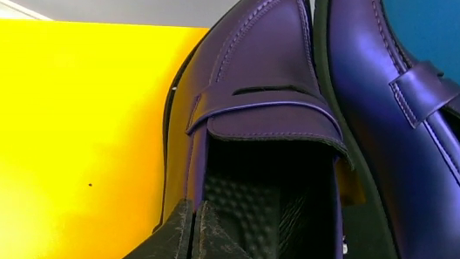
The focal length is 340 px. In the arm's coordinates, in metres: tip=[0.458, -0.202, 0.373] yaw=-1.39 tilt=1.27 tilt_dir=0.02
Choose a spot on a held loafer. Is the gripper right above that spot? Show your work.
Held loafer: pixel (264, 87)
Where the gripper would land: (144, 233)
Gap right in the picture ≈ 0.042 m
Gap up in the picture ≈ 0.074 m
Picture right, in the arm's axes = (cos(yaw), sin(yaw)) = (cos(-1.39), sin(-1.39)) = (0.180, -0.984)
Picture up, in the arm's axes = (-sin(yaw), cos(yaw)) = (0.984, 0.180)
Move = gap right × picture right + gap up × picture up = 0.042 × (0.180, -0.984) + 0.074 × (0.984, 0.180) = (0.080, -0.028) m
Target = tip + move = (0.458, -0.202) + (0.080, -0.028) = (0.538, -0.230) m
Length of the move = √(0.080² + (-0.028)²) = 0.085 m
Lined up (within 0.02 m)? 0.085 ≥ 0.02, so no
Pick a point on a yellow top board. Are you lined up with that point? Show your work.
Yellow top board: pixel (43, 139)
Where the gripper would land: (144, 233)
Gap right in the picture ≈ -0.067 m
Gap up in the picture ≈ 0.052 m
Picture right, in the arm's axes = (cos(yaw), sin(yaw)) = (cos(-1.39), sin(-1.39)) = (0.180, -0.984)
Picture up, in the arm's axes = (-sin(yaw), cos(yaw)) = (0.984, 0.180)
Move = gap right × picture right + gap up × picture up = -0.067 × (0.180, -0.984) + 0.052 × (0.984, 0.180) = (0.039, 0.075) m
Target = tip + move = (0.458, -0.202) + (0.039, 0.075) = (0.497, -0.127) m
Length of the move = √(0.039² + 0.075²) = 0.085 m
Lined up (within 0.02 m)? 0.085 ≥ 0.02, so no
